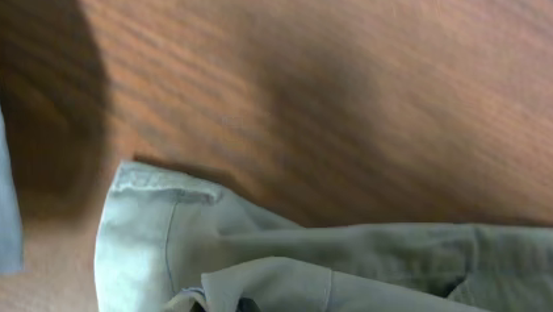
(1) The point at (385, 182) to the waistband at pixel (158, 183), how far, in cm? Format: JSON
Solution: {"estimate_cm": 12.4}
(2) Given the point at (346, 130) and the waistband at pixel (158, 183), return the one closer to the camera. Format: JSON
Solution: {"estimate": "waistband at pixel (158, 183)"}
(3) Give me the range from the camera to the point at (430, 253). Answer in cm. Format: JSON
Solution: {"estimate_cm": 23.1}
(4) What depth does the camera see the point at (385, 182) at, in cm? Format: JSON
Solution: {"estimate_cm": 24.4}
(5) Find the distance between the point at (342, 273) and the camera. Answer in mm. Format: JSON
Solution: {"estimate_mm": 207}
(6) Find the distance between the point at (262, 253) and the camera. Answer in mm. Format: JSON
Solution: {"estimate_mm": 207}
